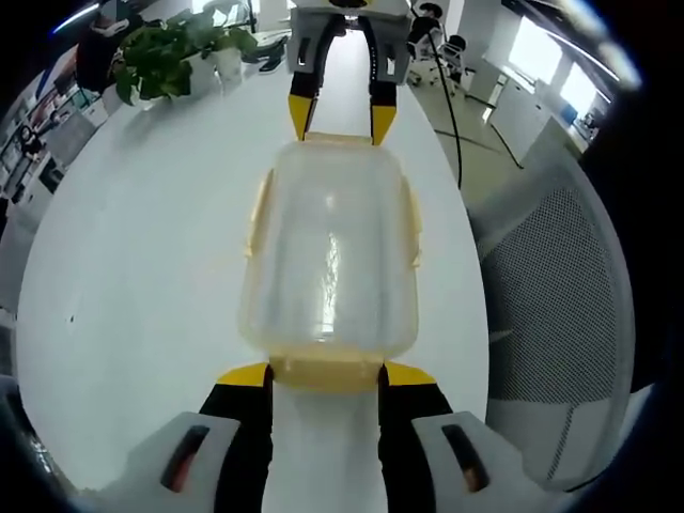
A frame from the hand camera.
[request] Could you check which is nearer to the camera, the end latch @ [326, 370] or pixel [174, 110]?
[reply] The end latch @ [326, 370].
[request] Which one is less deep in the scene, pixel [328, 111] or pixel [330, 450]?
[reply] Pixel [330, 450].
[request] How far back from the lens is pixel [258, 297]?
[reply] Approx. 171 mm.
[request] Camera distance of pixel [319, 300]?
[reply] Approx. 169 mm.
